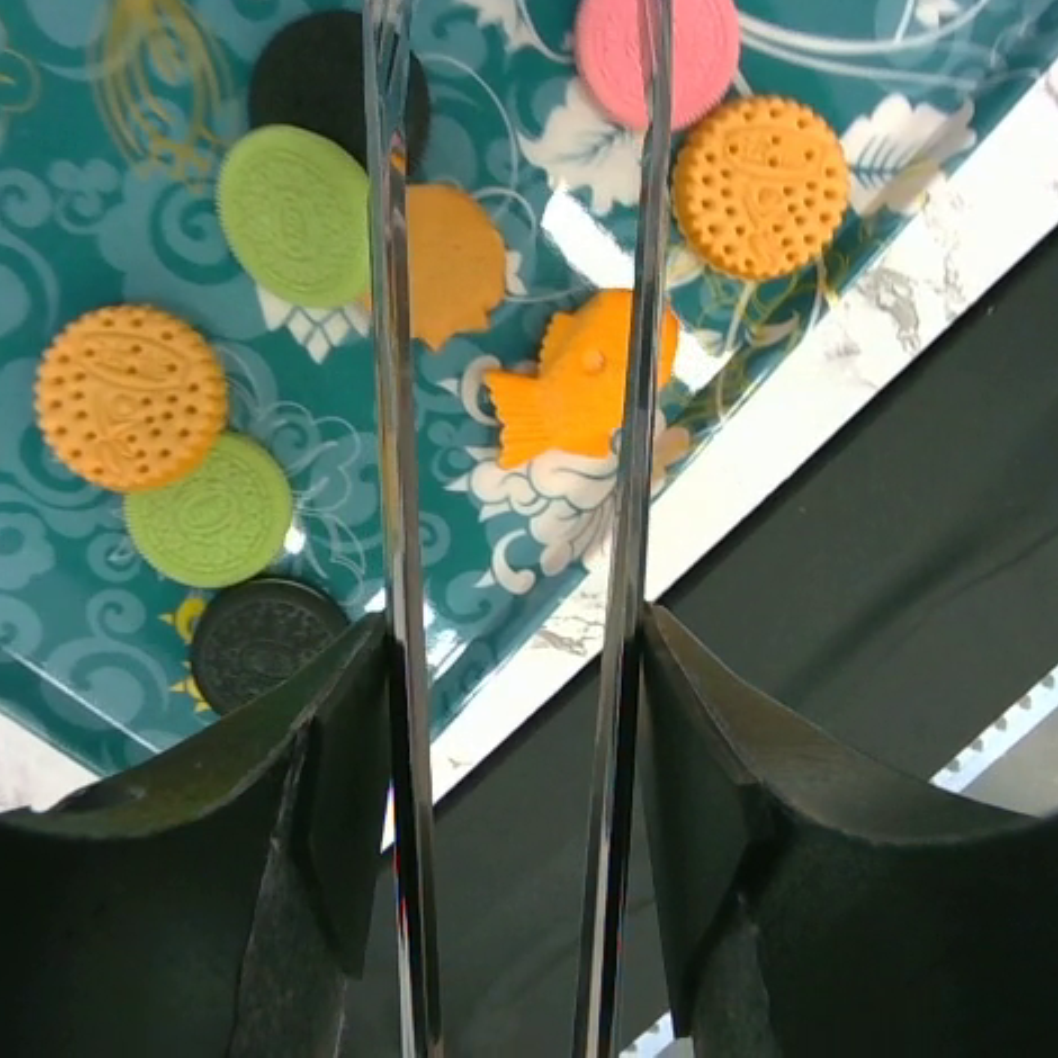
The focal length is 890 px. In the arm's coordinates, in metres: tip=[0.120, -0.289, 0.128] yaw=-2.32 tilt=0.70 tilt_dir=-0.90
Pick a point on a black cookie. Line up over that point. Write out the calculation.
Black cookie: pixel (266, 624)
Spot straight below the gripper: (468, 513)
Gap right in the picture: about -0.058 m
Gap up in the picture: about -0.028 m
Picture right, in the arm's axes = (cos(yaw), sin(yaw)) = (cos(-2.32), sin(-2.32)) = (-0.681, -0.732)
Picture up, in the arm's axes = (-sin(yaw), cos(yaw)) = (0.732, -0.681)
Move = gap right * picture right + gap up * picture up = -0.058 * (-0.681, -0.732) + (-0.028) * (0.732, -0.681) = (0.019, 0.062) m
Goal = tip + move = (0.120, -0.289) + (0.019, 0.062) = (0.139, -0.227) m
Length of the move = sqrt(0.019^2 + 0.062^2) = 0.065 m
Lined up already (within 0.02 m)? 0.065 >= 0.02, so no
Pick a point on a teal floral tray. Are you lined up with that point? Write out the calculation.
Teal floral tray: pixel (5, 145)
Spot straight below the gripper: (468, 513)
Gap right in the picture: about -0.117 m
Gap up in the picture: about 0.099 m
Picture right, in the arm's axes = (cos(yaw), sin(yaw)) = (cos(-2.32), sin(-2.32)) = (-0.681, -0.732)
Picture up, in the arm's axes = (-sin(yaw), cos(yaw)) = (0.732, -0.681)
Move = gap right * picture right + gap up * picture up = -0.117 * (-0.681, -0.732) + 0.099 * (0.732, -0.681) = (0.152, 0.018) m
Goal = tip + move = (0.120, -0.289) + (0.152, 0.018) = (0.272, -0.271) m
Length of the move = sqrt(0.152^2 + 0.018^2) = 0.153 m
Lined up (within 0.02 m)? 0.153 >= 0.02, so no
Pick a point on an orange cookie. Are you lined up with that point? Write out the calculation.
Orange cookie: pixel (131, 399)
Spot straight below the gripper: (468, 513)
Gap right in the picture: about -0.087 m
Gap up in the picture: about 0.035 m
Picture right, in the arm's axes = (cos(yaw), sin(yaw)) = (cos(-2.32), sin(-2.32)) = (-0.681, -0.732)
Picture up, in the arm's axes = (-sin(yaw), cos(yaw)) = (0.732, -0.681)
Move = gap right * picture right + gap up * picture up = -0.087 * (-0.681, -0.732) + 0.035 * (0.732, -0.681) = (0.085, 0.040) m
Goal = tip + move = (0.120, -0.289) + (0.085, 0.040) = (0.205, -0.249) m
Length of the move = sqrt(0.085^2 + 0.040^2) = 0.094 m
Lined up (within 0.02 m)? 0.094 >= 0.02, so no
